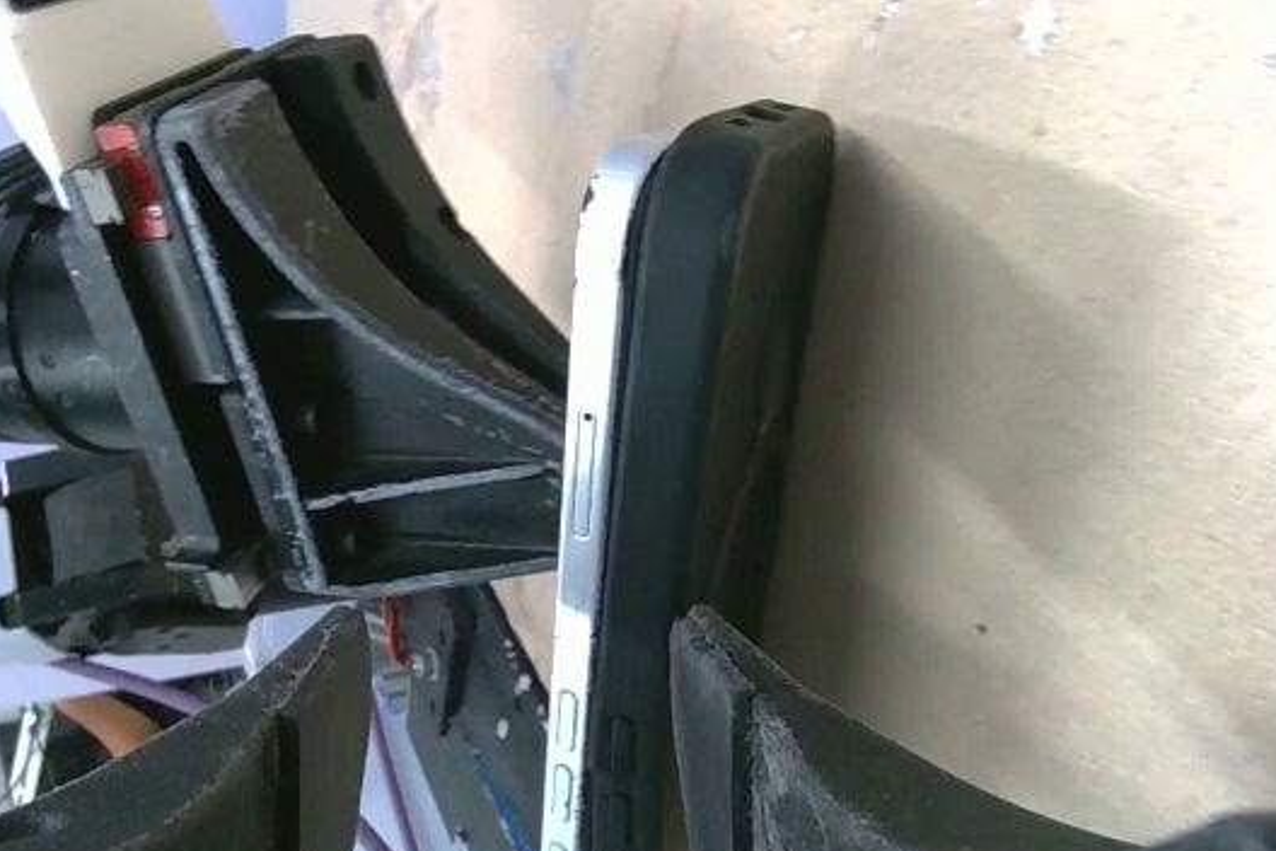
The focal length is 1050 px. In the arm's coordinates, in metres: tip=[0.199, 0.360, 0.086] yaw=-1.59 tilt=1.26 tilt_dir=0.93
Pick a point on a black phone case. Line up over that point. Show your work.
Black phone case: at (728, 216)
Going straight down, the gripper lands at: (614, 610)
Offset right in the image ≈ 0.006 m
Offset up in the image ≈ 0.056 m
Image right, in the arm's axes = (cos(yaw), sin(yaw)) = (cos(-1.59), sin(-1.59)) = (-0.019, -1.000)
Image up, in the arm's axes = (-sin(yaw), cos(yaw)) = (1.000, -0.019)
Move = offset right × image right + offset up × image up = 0.006 × (-0.019, -1.000) + 0.056 × (1.000, -0.019) = (0.056, -0.007) m
Goal = tip + move = (0.199, 0.360) + (0.056, -0.007) = (0.255, 0.353) m
Distance to move = √(0.056² + (-0.007)²) = 0.056 m
Lined up already (within 0.02 m)? 0.056 ≥ 0.02, so no
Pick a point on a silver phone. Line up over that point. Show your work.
Silver phone: at (622, 172)
Going straight down, the gripper lands at: (614, 610)
Offset right in the image ≈ -0.006 m
Offset up in the image ≈ 0.061 m
Image right, in the arm's axes = (cos(yaw), sin(yaw)) = (cos(-1.59), sin(-1.59)) = (-0.019, -1.000)
Image up, in the arm's axes = (-sin(yaw), cos(yaw)) = (1.000, -0.019)
Move = offset right × image right + offset up × image up = -0.006 × (-0.019, -1.000) + 0.061 × (1.000, -0.019) = (0.061, 0.005) m
Goal = tip + move = (0.199, 0.360) + (0.061, 0.005) = (0.260, 0.365) m
Distance to move = √(0.061² + 0.005²) = 0.061 m
Lined up already (within 0.02 m)? 0.061 ≥ 0.02, so no
